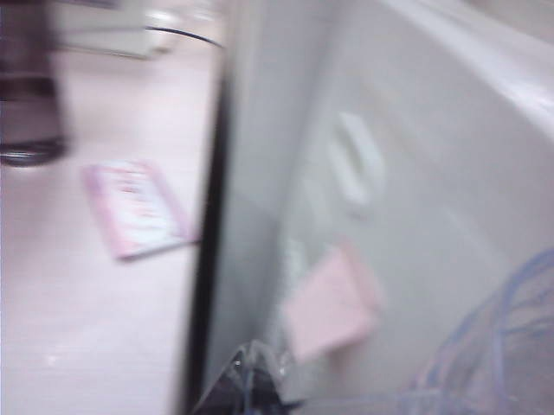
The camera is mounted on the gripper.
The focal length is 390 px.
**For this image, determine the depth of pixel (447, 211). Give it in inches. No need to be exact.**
It's 6 inches away.

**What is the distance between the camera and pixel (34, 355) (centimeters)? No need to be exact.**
The camera is 24 centimeters from pixel (34, 355).

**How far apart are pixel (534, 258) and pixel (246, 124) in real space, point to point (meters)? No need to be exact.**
My estimate is 0.31 meters.

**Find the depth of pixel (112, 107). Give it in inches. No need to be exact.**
It's about 20 inches away.

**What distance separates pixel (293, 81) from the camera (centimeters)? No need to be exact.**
Around 36 centimeters.

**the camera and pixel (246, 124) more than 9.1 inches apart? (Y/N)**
Y

